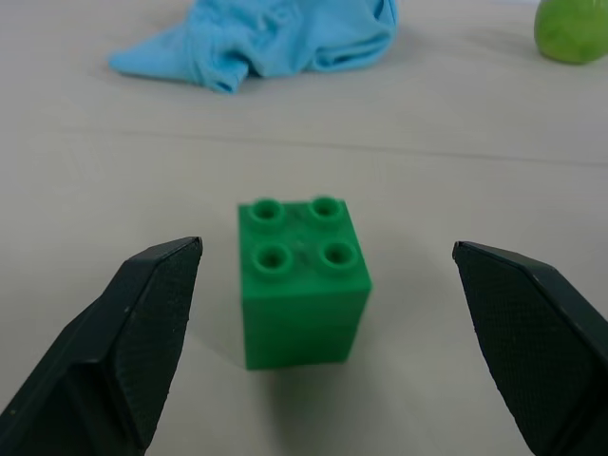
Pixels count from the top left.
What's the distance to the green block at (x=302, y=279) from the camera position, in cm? 8.9 cm from the camera.
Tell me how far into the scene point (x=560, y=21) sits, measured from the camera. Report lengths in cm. Estimated at 32.6 cm.
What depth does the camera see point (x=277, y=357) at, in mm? It's about 106 mm away.
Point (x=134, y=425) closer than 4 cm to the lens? no
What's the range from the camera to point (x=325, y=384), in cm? Close to 10.7 cm.
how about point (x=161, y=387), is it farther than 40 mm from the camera yes
